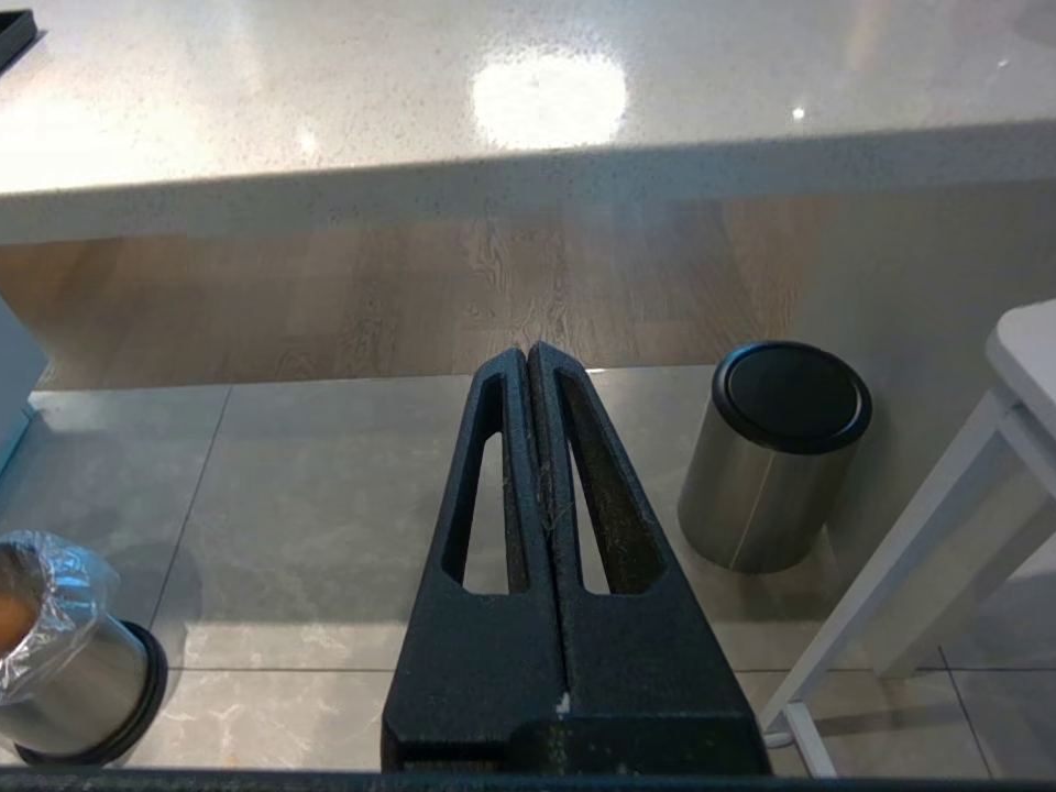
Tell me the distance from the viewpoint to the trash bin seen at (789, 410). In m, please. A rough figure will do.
~0.92 m
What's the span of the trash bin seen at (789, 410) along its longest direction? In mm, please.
~353 mm
